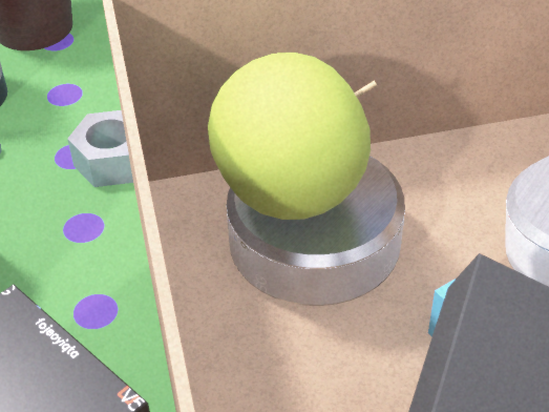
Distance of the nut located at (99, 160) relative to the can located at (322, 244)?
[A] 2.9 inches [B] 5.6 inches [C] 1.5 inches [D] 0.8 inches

[B] 5.6 inches

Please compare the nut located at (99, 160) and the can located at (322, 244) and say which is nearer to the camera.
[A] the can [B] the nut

[A] the can

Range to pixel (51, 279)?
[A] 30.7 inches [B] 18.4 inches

[B] 18.4 inches

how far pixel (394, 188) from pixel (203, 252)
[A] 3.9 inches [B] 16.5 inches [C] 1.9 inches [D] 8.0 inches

[A] 3.9 inches

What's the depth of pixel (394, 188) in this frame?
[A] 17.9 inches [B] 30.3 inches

[A] 17.9 inches

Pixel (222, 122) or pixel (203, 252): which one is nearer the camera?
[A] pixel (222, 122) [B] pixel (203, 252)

[A] pixel (222, 122)

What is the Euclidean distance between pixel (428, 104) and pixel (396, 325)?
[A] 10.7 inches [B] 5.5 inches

[B] 5.5 inches

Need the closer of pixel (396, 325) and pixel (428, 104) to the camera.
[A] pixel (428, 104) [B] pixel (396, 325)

[B] pixel (396, 325)

